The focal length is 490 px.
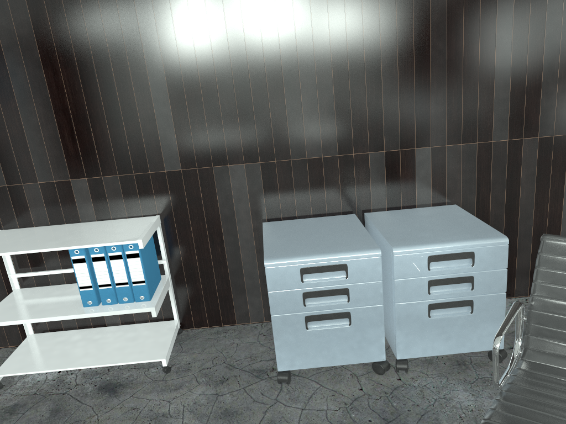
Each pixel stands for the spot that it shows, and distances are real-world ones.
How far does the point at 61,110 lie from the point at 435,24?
70.0 inches

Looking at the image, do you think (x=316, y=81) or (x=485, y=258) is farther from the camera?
(x=316, y=81)

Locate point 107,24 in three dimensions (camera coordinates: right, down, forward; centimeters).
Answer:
(-78, -84, 219)

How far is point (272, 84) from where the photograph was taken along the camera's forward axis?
2296 millimetres

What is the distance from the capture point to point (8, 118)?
2.28 m

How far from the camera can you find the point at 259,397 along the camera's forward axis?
2073 mm

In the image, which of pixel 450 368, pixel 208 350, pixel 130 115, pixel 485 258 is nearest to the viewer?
pixel 485 258

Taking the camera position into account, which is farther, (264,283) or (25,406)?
(264,283)

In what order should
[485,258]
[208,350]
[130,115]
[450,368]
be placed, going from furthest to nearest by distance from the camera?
1. [208,350]
2. [130,115]
3. [450,368]
4. [485,258]

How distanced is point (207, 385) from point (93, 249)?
2.57ft

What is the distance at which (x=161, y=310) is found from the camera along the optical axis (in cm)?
263

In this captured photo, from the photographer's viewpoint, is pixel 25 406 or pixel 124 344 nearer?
pixel 25 406

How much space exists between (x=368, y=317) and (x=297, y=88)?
1.09m

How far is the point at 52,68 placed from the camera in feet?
7.30

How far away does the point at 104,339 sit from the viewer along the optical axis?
2.49 meters

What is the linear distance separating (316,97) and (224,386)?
1.39 m

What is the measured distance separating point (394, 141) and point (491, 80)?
530 millimetres

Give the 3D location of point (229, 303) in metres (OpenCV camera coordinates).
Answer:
(-0.29, 0.49, 2.64)

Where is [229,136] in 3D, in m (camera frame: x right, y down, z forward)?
(-0.26, -0.36, 2.35)

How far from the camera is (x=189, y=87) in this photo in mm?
2280

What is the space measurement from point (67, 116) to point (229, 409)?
59.4 inches

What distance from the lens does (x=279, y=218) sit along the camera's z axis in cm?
249

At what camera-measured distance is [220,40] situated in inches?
88.0
